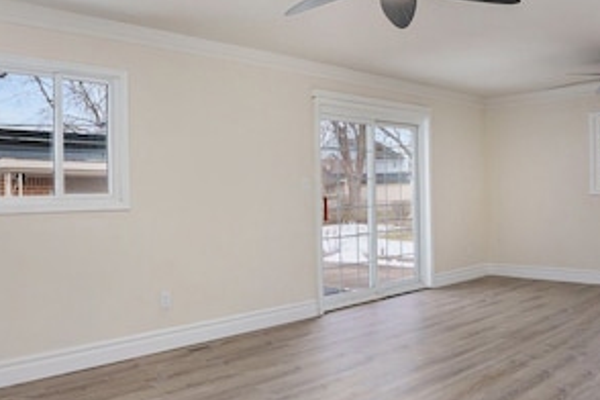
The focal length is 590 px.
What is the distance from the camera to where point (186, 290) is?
4.91 m

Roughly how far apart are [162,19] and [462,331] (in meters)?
3.43

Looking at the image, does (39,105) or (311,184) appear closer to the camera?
(39,105)

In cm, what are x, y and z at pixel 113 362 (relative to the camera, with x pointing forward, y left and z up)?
(449, 133, -119)

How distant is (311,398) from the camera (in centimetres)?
346

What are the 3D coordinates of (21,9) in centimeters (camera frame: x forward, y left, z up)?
(412, 180, 126)

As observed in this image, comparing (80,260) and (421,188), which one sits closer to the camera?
(80,260)

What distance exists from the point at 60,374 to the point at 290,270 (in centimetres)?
213

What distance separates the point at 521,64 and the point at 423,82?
128 centimetres

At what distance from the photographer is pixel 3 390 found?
3965 millimetres

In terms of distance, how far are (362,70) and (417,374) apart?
339 cm

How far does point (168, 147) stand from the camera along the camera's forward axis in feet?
15.8

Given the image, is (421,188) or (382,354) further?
(421,188)

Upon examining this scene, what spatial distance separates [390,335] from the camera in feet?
15.9

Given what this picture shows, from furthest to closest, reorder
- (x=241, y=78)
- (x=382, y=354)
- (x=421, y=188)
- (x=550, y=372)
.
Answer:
(x=421, y=188) > (x=241, y=78) > (x=382, y=354) > (x=550, y=372)

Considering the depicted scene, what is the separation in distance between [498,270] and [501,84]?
2.63 m

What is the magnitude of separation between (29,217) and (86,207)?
1.23 feet

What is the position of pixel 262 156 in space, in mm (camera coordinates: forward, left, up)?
(5400, 309, 395)

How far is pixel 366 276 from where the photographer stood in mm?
6439

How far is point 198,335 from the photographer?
4959 mm

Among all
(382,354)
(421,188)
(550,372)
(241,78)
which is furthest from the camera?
(421,188)

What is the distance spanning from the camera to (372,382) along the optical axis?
3.69m

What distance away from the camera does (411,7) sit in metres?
3.06
